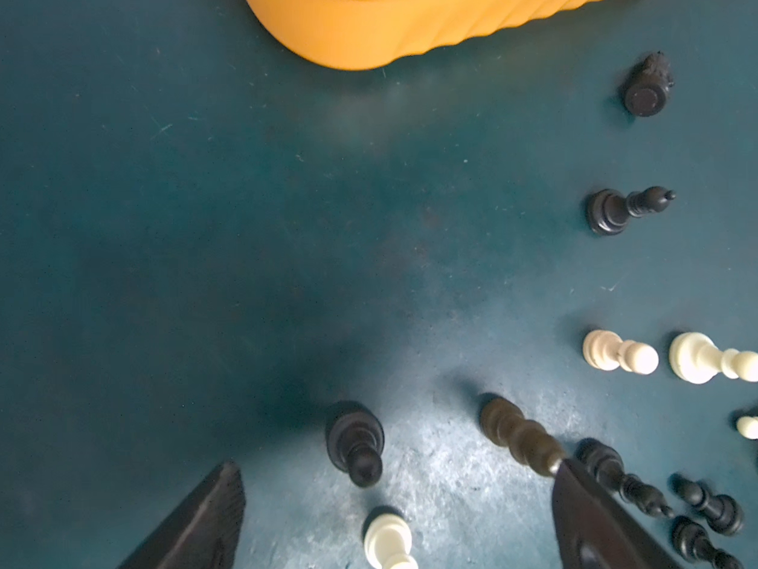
**Are you pointing at the small cream pawn located at column 392, row 557 closely enough that the miss is under 2 cm?**
no

**How far away does the small cream pawn located at column 392, row 557 sit from the point where this was shot?**
about 13.0 cm

